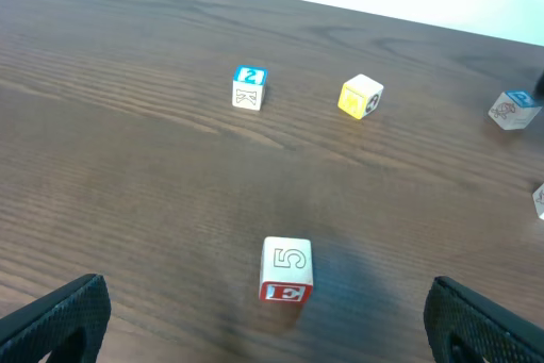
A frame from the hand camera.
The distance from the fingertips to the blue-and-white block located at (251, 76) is 27 cm.
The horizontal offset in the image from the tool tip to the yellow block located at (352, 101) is 9 cm right.
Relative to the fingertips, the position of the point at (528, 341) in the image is lower.
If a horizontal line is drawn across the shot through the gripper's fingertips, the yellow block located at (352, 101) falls above it.
